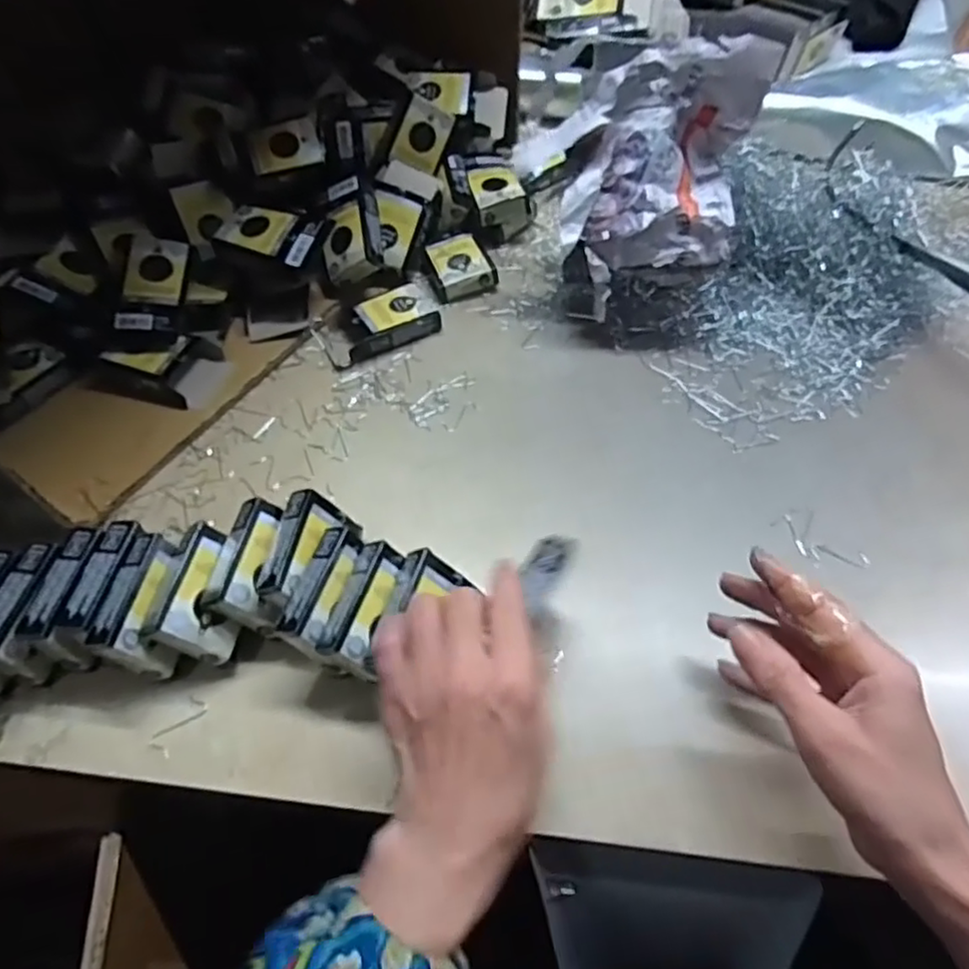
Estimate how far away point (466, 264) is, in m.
0.611
